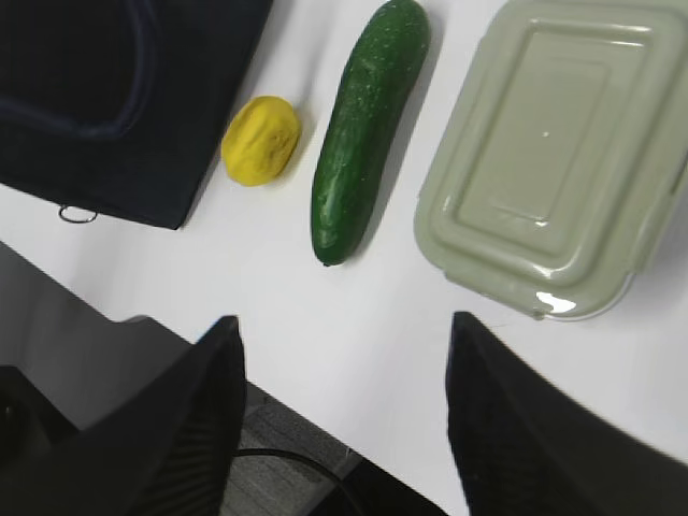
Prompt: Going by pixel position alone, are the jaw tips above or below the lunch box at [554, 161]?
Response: below

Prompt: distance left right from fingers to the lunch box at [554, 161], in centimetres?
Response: right by 9.4

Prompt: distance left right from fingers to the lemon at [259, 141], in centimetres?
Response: left by 5.3

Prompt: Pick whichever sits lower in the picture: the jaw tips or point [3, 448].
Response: point [3, 448]

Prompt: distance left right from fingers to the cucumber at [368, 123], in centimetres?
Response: right by 2.1

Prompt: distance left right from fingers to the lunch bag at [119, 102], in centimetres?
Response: left by 13.5

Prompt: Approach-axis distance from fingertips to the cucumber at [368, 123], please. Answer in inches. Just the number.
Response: 8.9

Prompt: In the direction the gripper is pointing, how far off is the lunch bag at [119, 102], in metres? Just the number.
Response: 0.245

